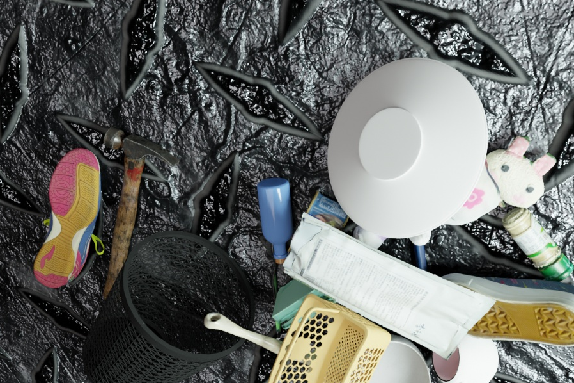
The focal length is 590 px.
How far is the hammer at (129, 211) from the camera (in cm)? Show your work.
Edge pixels: (176, 158), (103, 298)
True size across the view: about 26.9 cm
Size in pixels = sqrt((176 - 103)^2 + (298 - 158)^2) = 158 px
Depth = focal length * true size / size in pixels = 590 * 26.9 / 158 = 100.4 cm
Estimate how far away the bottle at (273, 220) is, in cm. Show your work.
Edge pixels: (272, 177), (280, 263)
True size across the view: about 13.1 cm
Size in pixels = sqrt((280 - 272)^2 + (263 - 177)^2) = 86 px
Depth = focal length * true size / size in pixels = 590 * 13.1 / 86 = 89.9 cm
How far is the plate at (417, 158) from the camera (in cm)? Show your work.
Edge pixels: (407, 57), (407, 238)
True size across the view: about 22.6 cm
Size in pixels = 238 - 57 = 181 px
Depth = focal length * true size / size in pixels = 590 * 22.6 / 181 = 73.7 cm
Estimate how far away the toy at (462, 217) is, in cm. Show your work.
Edge pixels: (367, 244), (495, 181)
True size across the view: about 18.9 cm
Size in pixels = sqrt((495 - 367)^2 + (244 - 181)^2) = 143 px
Depth = focal length * true size / size in pixels = 590 * 18.9 / 143 = 78.0 cm
